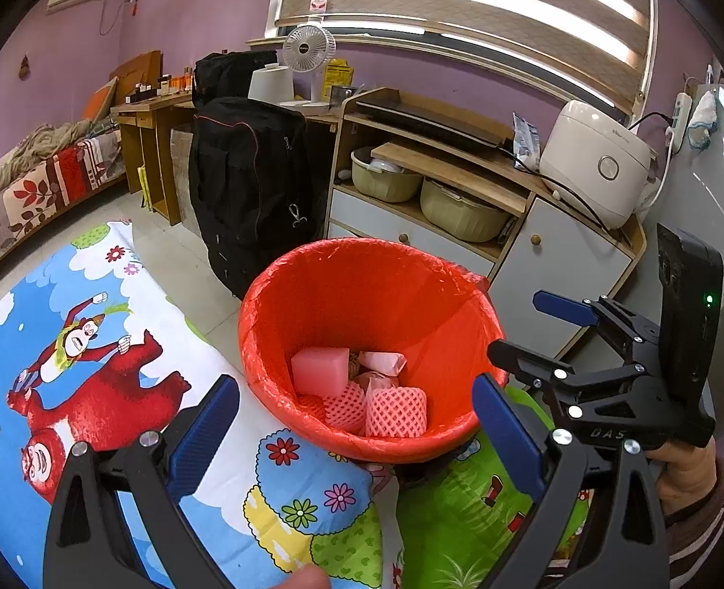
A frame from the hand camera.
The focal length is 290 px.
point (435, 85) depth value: 71.1 cm
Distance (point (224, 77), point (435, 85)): 69.4 cm
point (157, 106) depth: 85.9 cm
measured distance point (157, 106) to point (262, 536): 152.5 cm
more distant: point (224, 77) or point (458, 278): point (224, 77)
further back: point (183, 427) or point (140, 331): point (140, 331)
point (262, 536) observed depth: 14.2 cm
